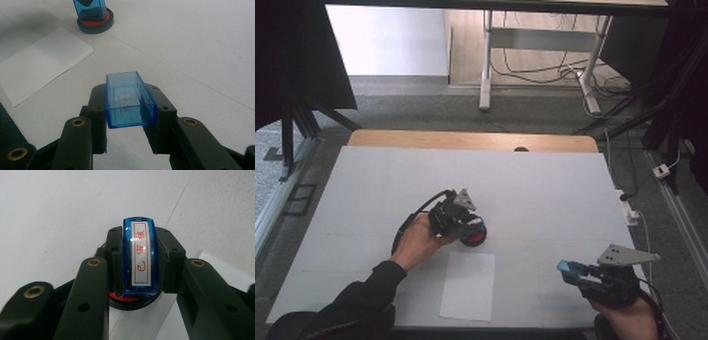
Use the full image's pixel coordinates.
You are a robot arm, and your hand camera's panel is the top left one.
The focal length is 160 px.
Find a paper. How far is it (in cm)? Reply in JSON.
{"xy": [42, 63], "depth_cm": 26.5}
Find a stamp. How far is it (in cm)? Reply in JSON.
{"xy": [90, 8], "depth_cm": 26.7}
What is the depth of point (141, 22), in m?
0.289
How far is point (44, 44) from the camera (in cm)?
29.1
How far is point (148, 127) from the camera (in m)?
0.086
